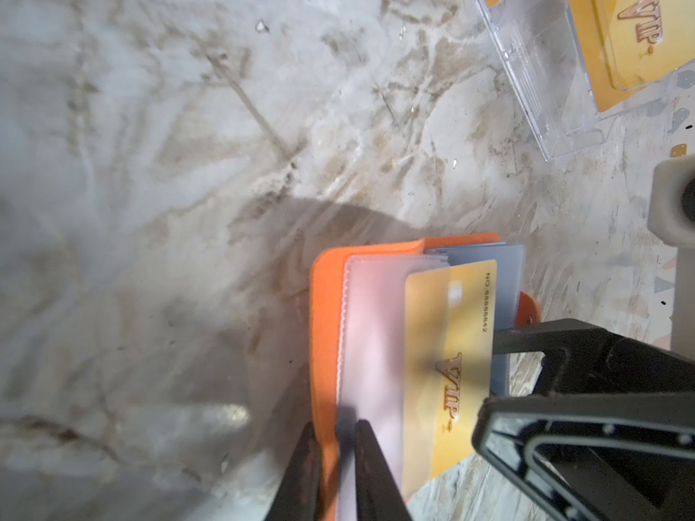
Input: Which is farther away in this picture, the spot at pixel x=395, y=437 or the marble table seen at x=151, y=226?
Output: The spot at pixel x=395, y=437.
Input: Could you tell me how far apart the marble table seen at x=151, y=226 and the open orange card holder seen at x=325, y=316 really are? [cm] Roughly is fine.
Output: ~5 centimetres.
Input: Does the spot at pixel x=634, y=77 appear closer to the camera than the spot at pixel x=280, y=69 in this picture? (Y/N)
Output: N.
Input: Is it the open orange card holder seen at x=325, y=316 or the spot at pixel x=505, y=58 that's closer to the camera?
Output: The open orange card holder seen at x=325, y=316.
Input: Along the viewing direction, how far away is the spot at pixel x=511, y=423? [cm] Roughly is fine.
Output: ~9 centimetres.
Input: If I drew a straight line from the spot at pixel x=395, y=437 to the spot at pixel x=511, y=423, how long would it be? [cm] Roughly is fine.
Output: ~4 centimetres.
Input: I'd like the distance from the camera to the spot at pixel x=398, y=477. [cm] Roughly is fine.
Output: ~11 centimetres.
